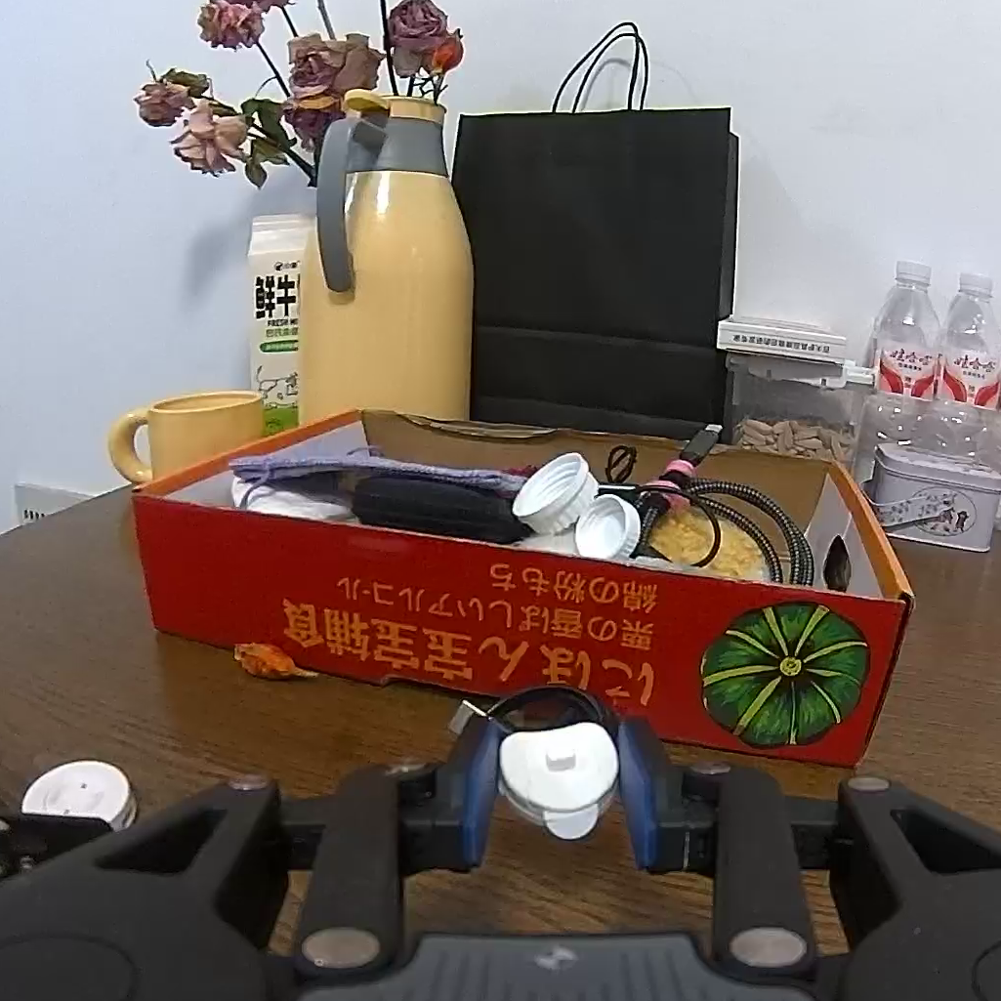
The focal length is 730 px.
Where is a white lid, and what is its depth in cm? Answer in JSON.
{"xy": [559, 777], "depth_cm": 11.8}
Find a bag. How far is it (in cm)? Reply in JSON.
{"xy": [603, 222], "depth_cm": 55.7}
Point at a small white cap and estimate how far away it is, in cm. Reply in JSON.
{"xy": [93, 790], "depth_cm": 19.6}
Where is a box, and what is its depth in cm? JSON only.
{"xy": [754, 667], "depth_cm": 24.6}
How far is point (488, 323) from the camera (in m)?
0.620
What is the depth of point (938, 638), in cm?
36.8
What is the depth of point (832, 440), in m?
0.531
